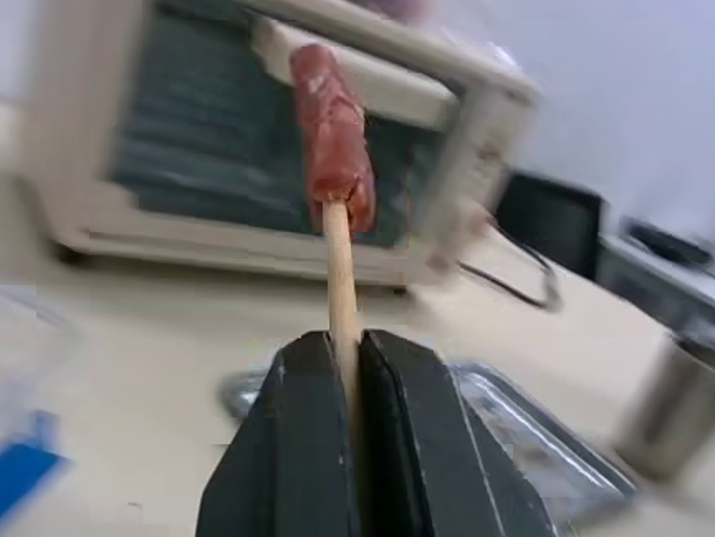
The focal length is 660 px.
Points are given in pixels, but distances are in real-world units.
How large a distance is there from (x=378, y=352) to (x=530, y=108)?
17.21 inches

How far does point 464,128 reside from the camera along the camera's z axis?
0.460m

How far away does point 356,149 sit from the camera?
0.130 metres

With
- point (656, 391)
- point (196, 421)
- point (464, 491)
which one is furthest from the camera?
point (656, 391)

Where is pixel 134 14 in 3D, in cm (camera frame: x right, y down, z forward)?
(-11.0, -12.6, 32.1)

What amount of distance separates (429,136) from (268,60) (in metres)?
0.131

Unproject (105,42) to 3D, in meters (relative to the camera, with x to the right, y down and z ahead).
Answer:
(-0.127, -0.113, 0.323)

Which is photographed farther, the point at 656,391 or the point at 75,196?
the point at 656,391

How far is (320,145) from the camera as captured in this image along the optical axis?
130 millimetres

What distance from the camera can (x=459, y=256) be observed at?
0.540 meters

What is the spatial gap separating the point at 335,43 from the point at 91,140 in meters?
0.147

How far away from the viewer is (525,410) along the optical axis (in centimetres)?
43.8

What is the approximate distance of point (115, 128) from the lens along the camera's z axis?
34.2 cm

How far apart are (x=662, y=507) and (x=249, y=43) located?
0.362 metres

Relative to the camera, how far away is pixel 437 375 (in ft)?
0.257

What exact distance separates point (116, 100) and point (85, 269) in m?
0.095

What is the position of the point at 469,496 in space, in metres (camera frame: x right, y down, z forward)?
(0.011, 0.022, 0.062)

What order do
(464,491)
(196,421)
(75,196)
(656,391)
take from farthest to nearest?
1. (656,391)
2. (75,196)
3. (196,421)
4. (464,491)

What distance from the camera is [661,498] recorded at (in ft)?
1.338

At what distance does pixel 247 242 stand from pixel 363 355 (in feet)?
1.061

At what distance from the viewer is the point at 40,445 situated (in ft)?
0.638

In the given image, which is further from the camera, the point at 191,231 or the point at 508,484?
the point at 191,231
